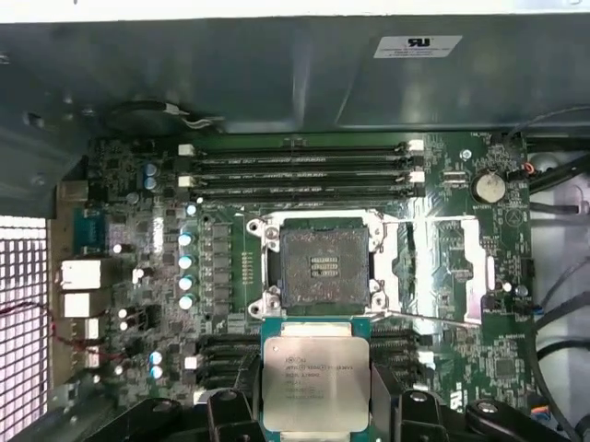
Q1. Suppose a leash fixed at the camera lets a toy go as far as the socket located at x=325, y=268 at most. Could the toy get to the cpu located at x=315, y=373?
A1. yes

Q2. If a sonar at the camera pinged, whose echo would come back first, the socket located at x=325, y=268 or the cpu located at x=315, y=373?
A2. the cpu

